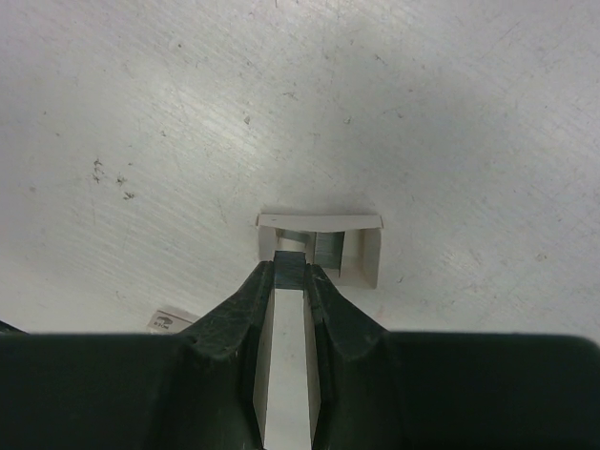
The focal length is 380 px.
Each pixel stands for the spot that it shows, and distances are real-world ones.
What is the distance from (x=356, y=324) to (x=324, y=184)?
8.4cm

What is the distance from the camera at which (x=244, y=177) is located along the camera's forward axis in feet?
0.526

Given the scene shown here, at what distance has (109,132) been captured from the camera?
0.512 ft

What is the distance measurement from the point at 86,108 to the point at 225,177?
0.208ft

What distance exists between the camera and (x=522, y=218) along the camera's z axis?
15.9 centimetres

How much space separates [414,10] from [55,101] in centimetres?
14.4

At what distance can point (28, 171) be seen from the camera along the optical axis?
0.167 m

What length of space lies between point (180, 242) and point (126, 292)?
0.045m

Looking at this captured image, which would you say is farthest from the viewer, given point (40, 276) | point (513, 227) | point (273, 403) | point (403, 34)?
point (273, 403)

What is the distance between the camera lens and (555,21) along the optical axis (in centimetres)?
12.8

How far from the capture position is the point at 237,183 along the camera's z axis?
0.530 feet

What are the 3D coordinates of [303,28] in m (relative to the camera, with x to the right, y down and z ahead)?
(0.001, -0.071, 0.134)

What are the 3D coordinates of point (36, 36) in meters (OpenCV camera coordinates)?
(-0.102, -0.073, 0.142)

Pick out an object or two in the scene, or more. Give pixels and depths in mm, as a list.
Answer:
- folded paper scrap (364, 258): 172 mm

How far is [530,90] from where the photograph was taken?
13.8 cm

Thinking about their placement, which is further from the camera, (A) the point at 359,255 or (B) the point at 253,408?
(A) the point at 359,255

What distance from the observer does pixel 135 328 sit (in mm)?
201

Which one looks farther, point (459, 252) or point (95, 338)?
point (459, 252)
